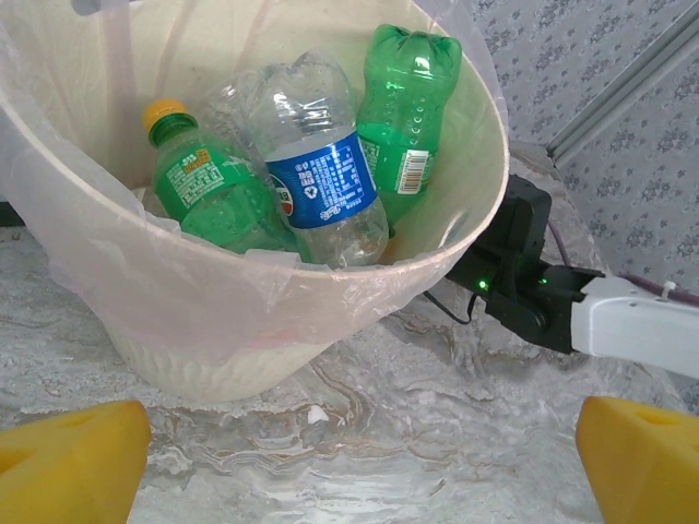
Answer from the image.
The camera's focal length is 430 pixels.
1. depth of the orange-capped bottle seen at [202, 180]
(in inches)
9.2 in
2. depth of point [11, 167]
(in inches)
6.0 in
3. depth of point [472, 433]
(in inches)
19.2 in
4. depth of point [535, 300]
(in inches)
15.2 in
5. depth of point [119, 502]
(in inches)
3.3 in
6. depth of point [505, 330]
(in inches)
23.0 in
